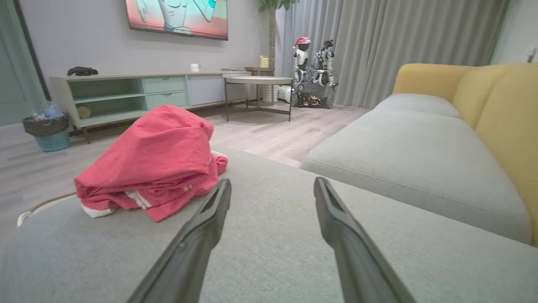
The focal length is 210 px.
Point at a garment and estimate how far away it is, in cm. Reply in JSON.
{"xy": [155, 161], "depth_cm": 29.7}
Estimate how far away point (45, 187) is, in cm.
108.2
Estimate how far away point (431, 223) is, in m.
0.314
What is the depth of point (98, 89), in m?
1.773
